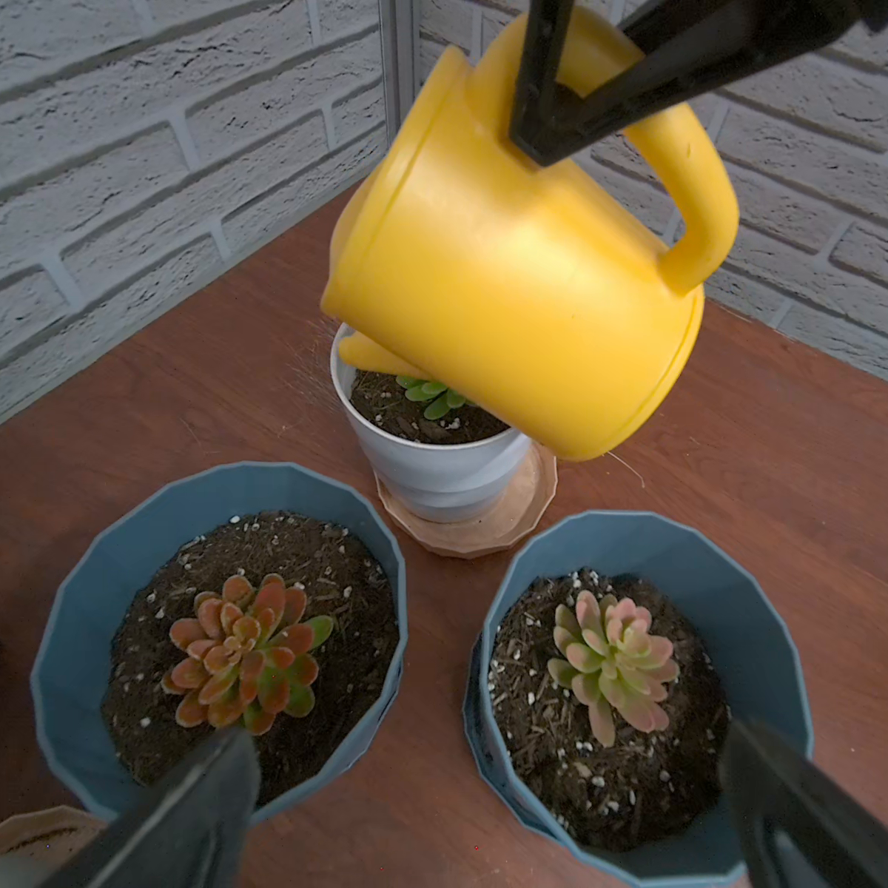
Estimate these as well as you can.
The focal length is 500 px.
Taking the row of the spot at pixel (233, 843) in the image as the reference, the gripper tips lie above it.
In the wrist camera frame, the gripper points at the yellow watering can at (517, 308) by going up.
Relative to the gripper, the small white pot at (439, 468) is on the left.
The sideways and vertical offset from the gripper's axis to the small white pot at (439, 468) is 0.030 m to the left and 0.042 m down.
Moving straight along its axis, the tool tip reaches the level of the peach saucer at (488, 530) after 0.244 m.
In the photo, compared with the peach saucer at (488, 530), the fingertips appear lower.
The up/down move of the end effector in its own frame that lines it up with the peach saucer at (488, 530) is 0.123 m down.
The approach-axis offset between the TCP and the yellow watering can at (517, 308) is 0.105 m.
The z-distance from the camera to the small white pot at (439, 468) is 0.279 m.
